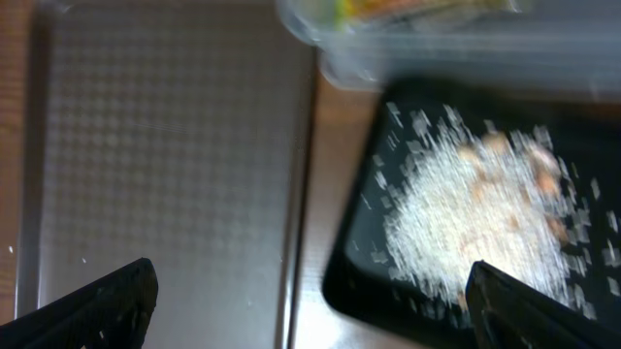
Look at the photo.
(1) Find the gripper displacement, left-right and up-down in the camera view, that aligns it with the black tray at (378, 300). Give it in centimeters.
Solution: Adjust 6.0cm to the right and 13.9cm down.
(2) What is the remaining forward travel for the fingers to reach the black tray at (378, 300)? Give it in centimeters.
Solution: 12.8cm ahead.
